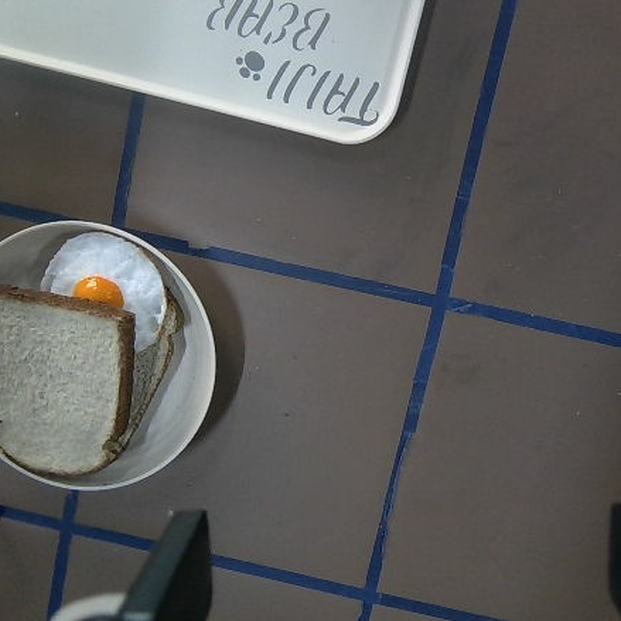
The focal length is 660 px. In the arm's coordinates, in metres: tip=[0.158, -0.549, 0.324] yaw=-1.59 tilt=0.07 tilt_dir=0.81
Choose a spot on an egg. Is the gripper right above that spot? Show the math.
Egg: at (96, 266)
Where the gripper would land: (396, 332)
Offset right in the picture ≈ -0.211 m
Offset up in the picture ≈ 0.053 m
Picture right, in the arm's axes = (cos(yaw), sin(yaw)) = (cos(-1.59), sin(-1.59)) = (-0.019, -1.000)
Picture up, in the arm's axes = (-sin(yaw), cos(yaw)) = (1.000, -0.019)
Move = offset right · picture right + offset up · picture up = -0.211 · (-0.019, -1.000) + 0.053 · (1.000, -0.019) = (0.057, 0.210) m
New position = tip + move = (0.158, -0.549) + (0.057, 0.210) = (0.215, -0.339) m
Length of the move = √(0.057² + 0.210²) = 0.218 m
Lined up (within 0.02 m)? 0.218 ≥ 0.02, so no
